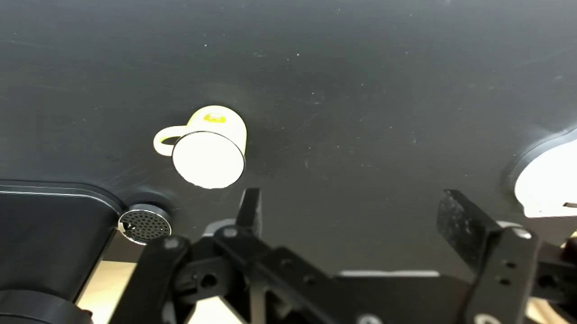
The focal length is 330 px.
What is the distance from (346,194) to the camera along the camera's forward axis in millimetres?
596

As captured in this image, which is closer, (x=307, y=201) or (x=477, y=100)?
(x=477, y=100)

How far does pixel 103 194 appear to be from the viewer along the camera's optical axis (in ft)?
1.89

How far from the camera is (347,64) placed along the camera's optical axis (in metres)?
0.45

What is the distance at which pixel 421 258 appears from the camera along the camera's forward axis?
717mm

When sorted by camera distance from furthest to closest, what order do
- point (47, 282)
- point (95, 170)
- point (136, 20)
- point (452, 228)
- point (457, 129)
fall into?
point (95, 170) > point (457, 129) > point (47, 282) > point (136, 20) > point (452, 228)

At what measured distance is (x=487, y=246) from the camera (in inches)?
4.81

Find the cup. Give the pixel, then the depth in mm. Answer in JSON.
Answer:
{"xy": [209, 155], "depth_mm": 429}

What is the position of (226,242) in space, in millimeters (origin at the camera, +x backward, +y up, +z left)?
(-109, -26, 21)

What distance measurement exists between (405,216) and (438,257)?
0.16 m

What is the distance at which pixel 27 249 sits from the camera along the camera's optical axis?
48.6 centimetres

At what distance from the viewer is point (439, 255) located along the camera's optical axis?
711 mm

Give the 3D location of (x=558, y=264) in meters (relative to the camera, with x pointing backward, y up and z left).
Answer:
(-0.111, -0.034, -0.089)

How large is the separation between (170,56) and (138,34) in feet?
0.15

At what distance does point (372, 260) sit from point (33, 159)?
0.66 m

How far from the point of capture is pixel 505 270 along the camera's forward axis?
0.09m

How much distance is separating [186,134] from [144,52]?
129 millimetres

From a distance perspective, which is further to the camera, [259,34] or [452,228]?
[259,34]
